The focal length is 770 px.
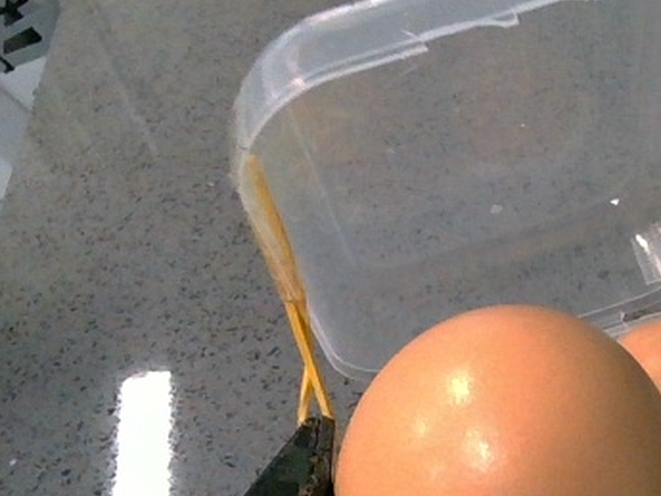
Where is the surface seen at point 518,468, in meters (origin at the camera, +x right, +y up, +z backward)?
(0.019, -0.022, -0.074)

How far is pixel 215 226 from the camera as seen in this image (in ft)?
1.078

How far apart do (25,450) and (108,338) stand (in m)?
0.049

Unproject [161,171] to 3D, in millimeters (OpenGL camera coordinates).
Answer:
(-78, 36, -371)

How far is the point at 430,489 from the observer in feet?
0.252

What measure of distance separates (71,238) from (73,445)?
11.6 cm

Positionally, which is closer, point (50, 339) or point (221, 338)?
point (221, 338)

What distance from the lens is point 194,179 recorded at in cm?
36.0

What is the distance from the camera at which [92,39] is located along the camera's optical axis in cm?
50.7

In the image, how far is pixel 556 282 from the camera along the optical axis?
25.0 cm

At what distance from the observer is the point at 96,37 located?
508 millimetres

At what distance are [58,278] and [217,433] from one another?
0.123m

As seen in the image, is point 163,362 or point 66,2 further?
point 66,2

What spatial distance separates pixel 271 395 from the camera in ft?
0.830

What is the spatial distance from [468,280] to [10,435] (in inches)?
6.58

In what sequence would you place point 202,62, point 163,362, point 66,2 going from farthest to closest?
point 66,2 > point 202,62 > point 163,362

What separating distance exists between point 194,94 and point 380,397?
0.355 meters

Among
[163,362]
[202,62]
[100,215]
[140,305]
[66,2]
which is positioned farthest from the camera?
[66,2]

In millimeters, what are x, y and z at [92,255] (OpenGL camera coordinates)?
(-100, -3, -337)

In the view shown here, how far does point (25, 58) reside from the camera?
118.9 centimetres

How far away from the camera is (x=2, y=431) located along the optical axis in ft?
0.906

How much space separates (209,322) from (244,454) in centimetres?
6.2
